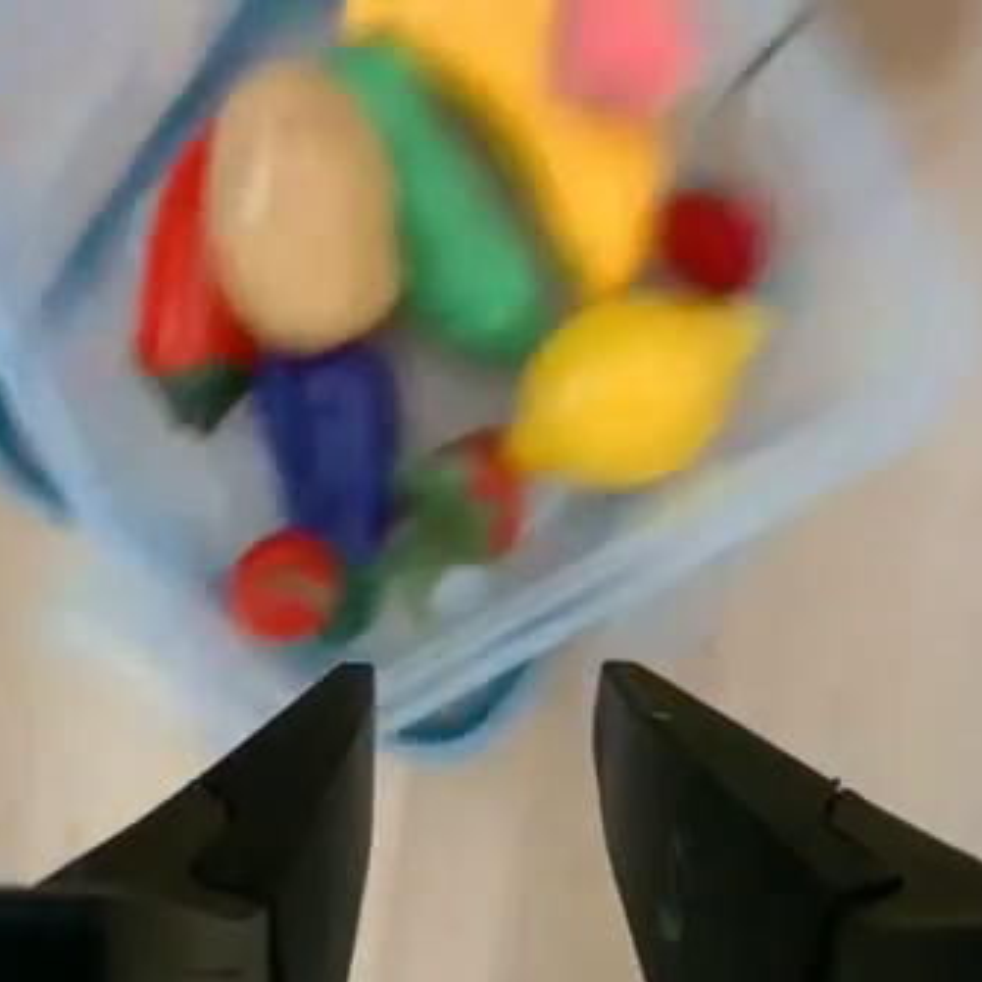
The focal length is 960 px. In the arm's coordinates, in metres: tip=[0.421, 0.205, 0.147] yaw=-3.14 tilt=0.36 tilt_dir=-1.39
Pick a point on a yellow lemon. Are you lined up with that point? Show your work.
Yellow lemon: at (633, 377)
Going straight down, the gripper lands at: (480, 613)
Offset right in the image ~ 0.031 m
Offset up in the image ~ 0.052 m
Image right, in the arm's axes = (cos(yaw), sin(yaw)) = (cos(-3.14), sin(-3.14)) = (-1.000, -0.002)
Image up, in the arm's axes = (-sin(yaw), cos(yaw)) = (0.002, -1.000)
Move = offset right * image right + offset up * image up = 0.031 * (-1.000, -0.002) + 0.052 * (0.002, -1.000) = (-0.031, -0.052) m
Target = tip + move = (0.421, 0.205) + (-0.031, -0.052) = (0.390, 0.153) m
Distance to move = sqrt((-0.031)**2 + (-0.052)**2) = 0.061 m
Lined up (within 0.02 m)? 0.061 >= 0.02, so no
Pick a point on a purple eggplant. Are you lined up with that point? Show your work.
Purple eggplant: at (324, 398)
Going straight down, the gripper lands at: (480, 613)
Offset right in the image ~ -0.034 m
Offset up in the image ~ 0.050 m
Image right, in the arm's axes = (cos(yaw), sin(yaw)) = (cos(-3.14), sin(-3.14)) = (-1.000, -0.002)
Image up, in the arm's axes = (-sin(yaw), cos(yaw)) = (0.002, -1.000)
Move = offset right * image right + offset up * image up = -0.034 * (-1.000, -0.002) + 0.050 * (0.002, -1.000) = (0.034, -0.050) m
Target = tip + move = (0.421, 0.205) + (0.034, -0.050) = (0.455, 0.155) m
Distance to move = sqrt(0.034**2 + (-0.050)**2) = 0.060 m
Lined up (within 0.02 m)? 0.060 >= 0.02, so no
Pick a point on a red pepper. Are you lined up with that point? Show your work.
Red pepper: at (195, 339)
Going straight down, the gripper lands at: (480, 613)
Offset right in the image ~ -0.065 m
Offset up in the image ~ 0.064 m
Image right, in the arm's axes = (cos(yaw), sin(yaw)) = (cos(-3.14), sin(-3.14)) = (-1.000, -0.002)
Image up, in the arm's axes = (-sin(yaw), cos(yaw)) = (0.002, -1.000)
Move = offset right * image right + offset up * image up = -0.065 * (-1.000, -0.002) + 0.064 * (0.002, -1.000) = (0.065, -0.064) m
Target = tip + move = (0.421, 0.205) + (0.065, -0.064) = (0.486, 0.141) m
Distance to move = sqrt(0.065**2 + (-0.064)**2) = 0.091 m
Lined up (within 0.02 m)? 0.091 >= 0.02, so no
